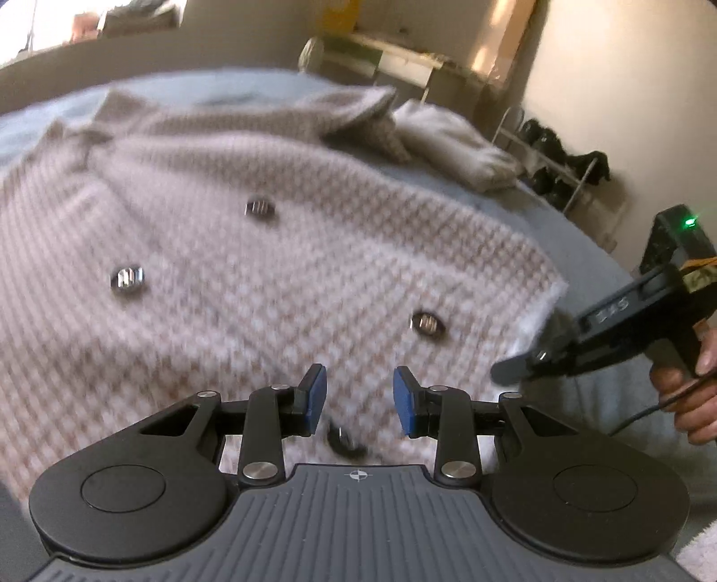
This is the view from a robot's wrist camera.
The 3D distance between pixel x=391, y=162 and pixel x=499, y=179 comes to 202 mm.
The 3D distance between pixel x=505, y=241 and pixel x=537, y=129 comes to 1157 mm.
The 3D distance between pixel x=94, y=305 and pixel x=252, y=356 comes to 119 mm.
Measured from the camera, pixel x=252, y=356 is 199 mm away.
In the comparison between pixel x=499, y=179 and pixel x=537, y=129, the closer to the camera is pixel x=499, y=179.
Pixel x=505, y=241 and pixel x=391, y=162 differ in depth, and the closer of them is pixel x=505, y=241.
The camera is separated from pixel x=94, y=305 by 179 mm.
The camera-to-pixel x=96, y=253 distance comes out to 209 mm.
